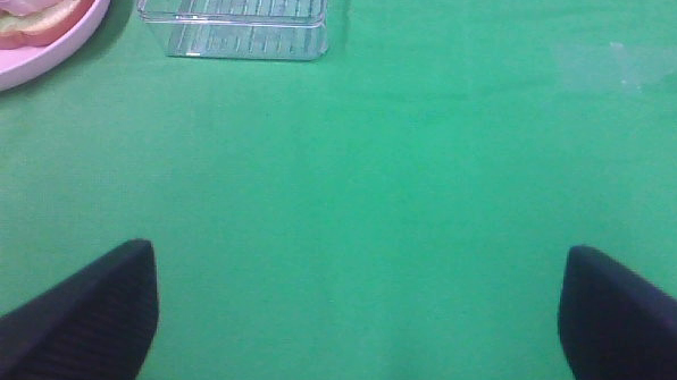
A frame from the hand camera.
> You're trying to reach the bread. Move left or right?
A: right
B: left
B
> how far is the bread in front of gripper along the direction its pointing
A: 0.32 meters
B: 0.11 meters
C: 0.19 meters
A
